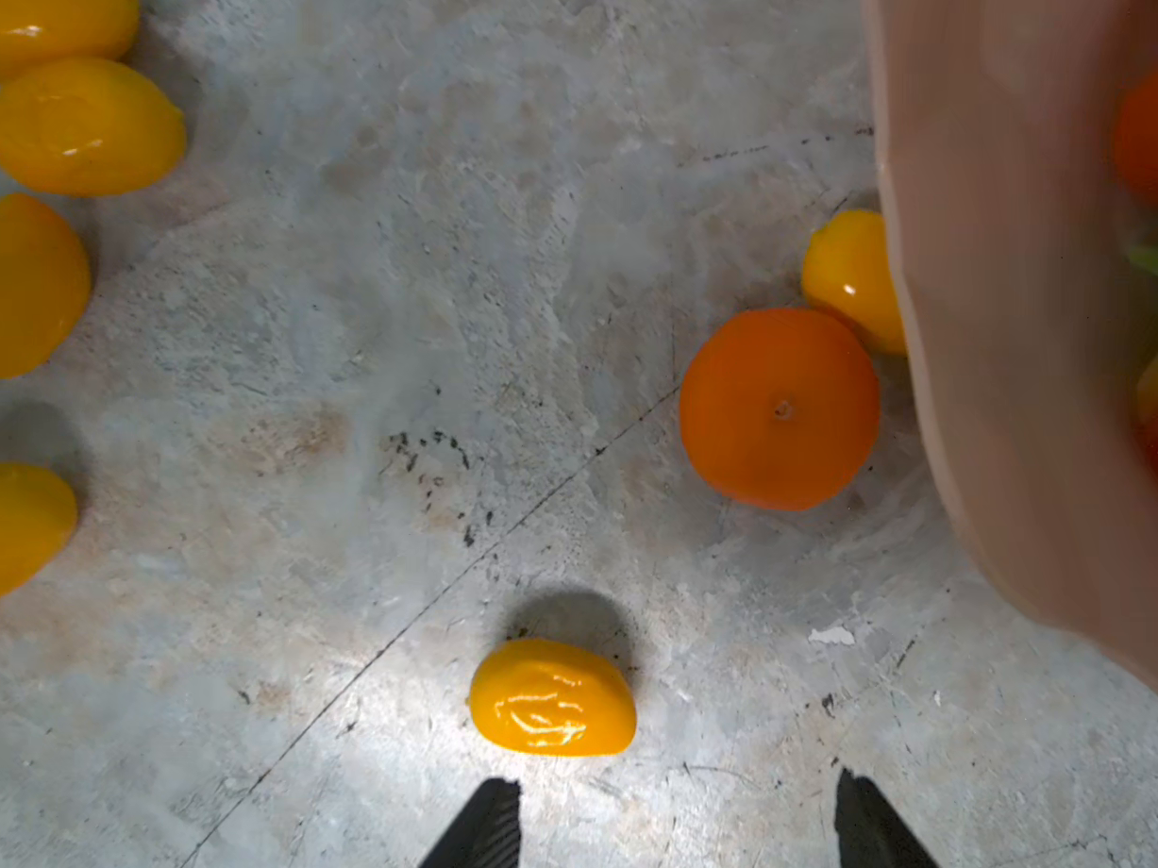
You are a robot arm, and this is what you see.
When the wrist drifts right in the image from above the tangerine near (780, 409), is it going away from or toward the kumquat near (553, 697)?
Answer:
Away from
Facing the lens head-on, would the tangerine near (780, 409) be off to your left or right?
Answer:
Left
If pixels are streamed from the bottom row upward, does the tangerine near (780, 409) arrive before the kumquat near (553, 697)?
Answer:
No
